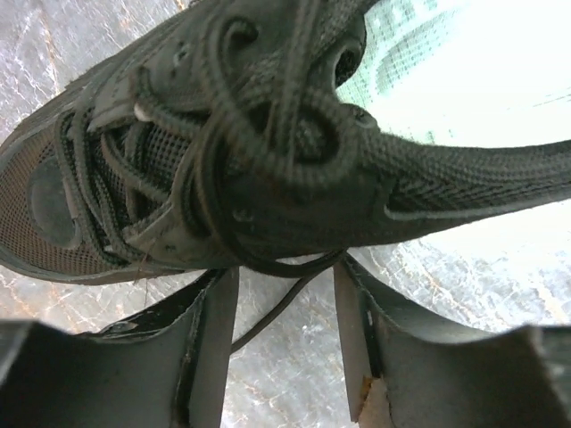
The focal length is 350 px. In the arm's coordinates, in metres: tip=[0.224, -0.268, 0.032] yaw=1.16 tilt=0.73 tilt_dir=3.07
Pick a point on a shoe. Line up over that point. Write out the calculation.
Shoe: at (207, 149)
Going straight down, the gripper lands at: (301, 243)
Error right in the image ~ 0.009 m (measured in the arm's xy plane; from this camera angle, the point appears left of the landing spot)
Error up in the image ~ 0.047 m
Image right, in the arm's axes = (cos(yaw), sin(yaw)) = (cos(1.16), sin(1.16)) = (0.399, 0.917)
Image up, in the arm's axes = (-sin(yaw), cos(yaw)) = (-0.917, 0.399)
Move = error right * image right + error up * image up = 0.009 * (0.399, 0.917) + 0.047 * (-0.917, 0.399) = (-0.040, 0.027) m
Goal = tip + move = (0.224, -0.268) + (-0.040, 0.027) = (0.184, -0.241) m
Length of the move = sqrt((-0.040)**2 + 0.027**2) = 0.048 m
Lined up already (within 0.02 m)? 0.048 >= 0.02, so no
